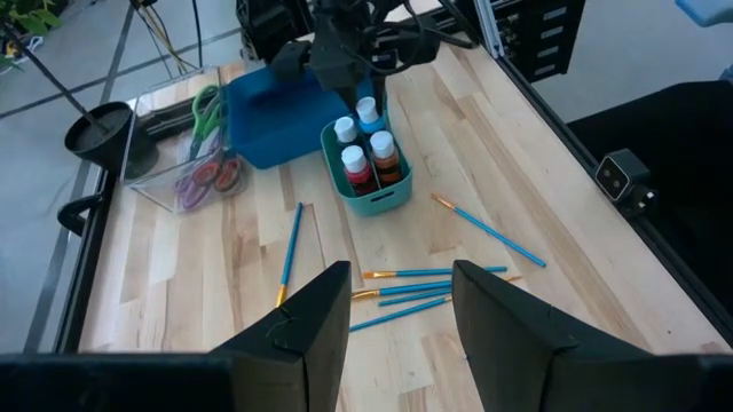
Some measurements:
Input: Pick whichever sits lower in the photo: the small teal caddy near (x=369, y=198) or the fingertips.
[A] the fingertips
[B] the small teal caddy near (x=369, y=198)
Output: [A]
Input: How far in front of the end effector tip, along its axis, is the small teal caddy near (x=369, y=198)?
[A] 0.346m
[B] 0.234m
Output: [A]
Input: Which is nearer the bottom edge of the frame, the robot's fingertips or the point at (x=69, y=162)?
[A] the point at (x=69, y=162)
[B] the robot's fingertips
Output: [B]
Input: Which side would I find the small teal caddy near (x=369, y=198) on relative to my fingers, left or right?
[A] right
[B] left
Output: [B]
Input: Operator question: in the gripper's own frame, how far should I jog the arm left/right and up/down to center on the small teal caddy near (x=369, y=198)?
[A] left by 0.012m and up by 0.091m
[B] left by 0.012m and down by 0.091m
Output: [B]
